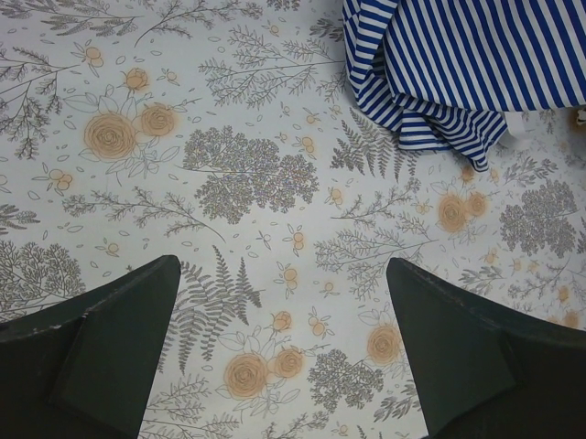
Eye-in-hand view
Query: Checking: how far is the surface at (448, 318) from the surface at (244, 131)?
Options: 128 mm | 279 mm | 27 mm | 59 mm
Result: 279 mm
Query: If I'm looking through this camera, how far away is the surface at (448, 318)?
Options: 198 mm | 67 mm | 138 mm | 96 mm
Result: 96 mm
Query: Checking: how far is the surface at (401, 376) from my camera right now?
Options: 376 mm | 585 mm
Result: 376 mm
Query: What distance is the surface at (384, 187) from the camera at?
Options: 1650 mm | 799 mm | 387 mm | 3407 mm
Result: 387 mm
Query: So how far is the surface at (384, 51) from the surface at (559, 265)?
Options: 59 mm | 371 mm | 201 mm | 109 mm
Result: 371 mm
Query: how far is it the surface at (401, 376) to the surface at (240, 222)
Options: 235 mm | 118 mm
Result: 235 mm
